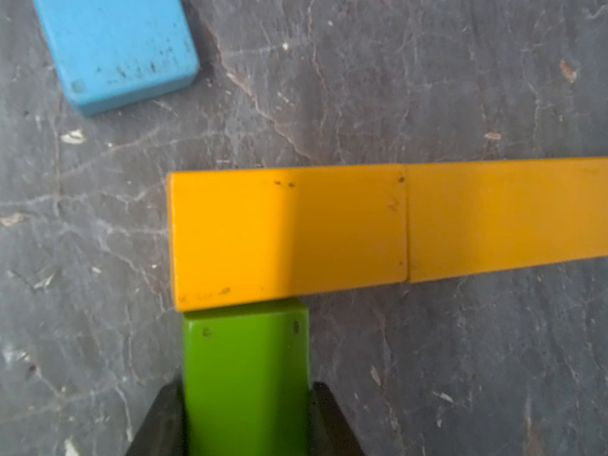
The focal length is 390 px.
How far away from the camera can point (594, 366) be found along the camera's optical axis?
16.5 cm

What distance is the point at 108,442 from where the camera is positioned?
0.310 feet

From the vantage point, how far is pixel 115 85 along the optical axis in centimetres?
7.4

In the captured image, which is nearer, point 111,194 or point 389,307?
point 111,194

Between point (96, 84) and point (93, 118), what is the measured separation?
16mm

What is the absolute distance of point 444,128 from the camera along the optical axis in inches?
5.04

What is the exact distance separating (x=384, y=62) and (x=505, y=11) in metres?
0.05

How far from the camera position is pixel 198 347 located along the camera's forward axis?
0.08m

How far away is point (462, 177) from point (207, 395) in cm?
8.4

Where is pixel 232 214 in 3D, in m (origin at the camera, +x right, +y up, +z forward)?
(-0.017, 0.003, 0.087)

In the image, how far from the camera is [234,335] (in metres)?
0.09

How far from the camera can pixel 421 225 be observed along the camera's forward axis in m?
0.11

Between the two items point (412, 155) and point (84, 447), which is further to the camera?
point (412, 155)

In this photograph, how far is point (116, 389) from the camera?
0.308 ft

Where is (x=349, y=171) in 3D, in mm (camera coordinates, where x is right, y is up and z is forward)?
(11, 14, 99)

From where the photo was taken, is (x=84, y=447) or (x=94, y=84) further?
(x=84, y=447)

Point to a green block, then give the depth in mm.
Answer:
(243, 351), 87 mm
